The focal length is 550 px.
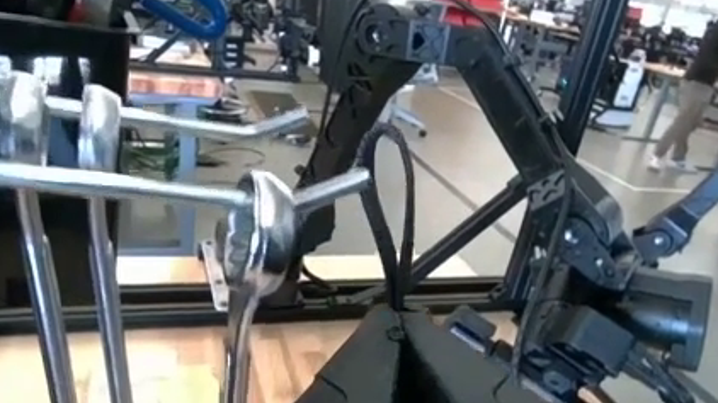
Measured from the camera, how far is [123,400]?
15.0 centimetres

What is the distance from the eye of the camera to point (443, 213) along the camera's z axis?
134.04 inches

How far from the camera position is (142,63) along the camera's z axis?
1822 millimetres

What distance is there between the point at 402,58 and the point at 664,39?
4.656 metres

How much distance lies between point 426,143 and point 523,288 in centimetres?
377.5

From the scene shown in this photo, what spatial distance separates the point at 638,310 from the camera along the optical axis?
465 mm

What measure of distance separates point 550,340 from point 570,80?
42.6 centimetres

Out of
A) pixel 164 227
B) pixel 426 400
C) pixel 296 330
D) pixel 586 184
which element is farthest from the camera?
pixel 164 227

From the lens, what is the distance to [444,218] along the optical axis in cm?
332.5

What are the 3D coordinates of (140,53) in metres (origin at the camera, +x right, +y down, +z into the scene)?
(-0.728, -0.491, 1.853)

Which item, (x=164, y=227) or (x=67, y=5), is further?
(x=164, y=227)

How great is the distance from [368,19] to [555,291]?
1.004 feet

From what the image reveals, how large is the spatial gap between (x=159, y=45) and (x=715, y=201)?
174.9 centimetres

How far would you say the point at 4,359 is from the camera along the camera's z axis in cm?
56.2

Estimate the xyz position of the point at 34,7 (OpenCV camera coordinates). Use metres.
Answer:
(-0.155, -0.092, 0.265)

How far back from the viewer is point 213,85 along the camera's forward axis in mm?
1877

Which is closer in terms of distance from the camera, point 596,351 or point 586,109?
point 596,351

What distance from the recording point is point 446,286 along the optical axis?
844mm

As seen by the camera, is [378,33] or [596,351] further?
[378,33]

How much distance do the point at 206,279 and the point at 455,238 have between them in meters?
0.347

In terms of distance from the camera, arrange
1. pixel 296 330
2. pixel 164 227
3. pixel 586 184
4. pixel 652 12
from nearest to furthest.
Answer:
pixel 586 184 → pixel 296 330 → pixel 164 227 → pixel 652 12

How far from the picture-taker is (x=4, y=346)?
581mm

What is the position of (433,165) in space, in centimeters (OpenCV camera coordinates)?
(54.0, -25.6, 407.6)
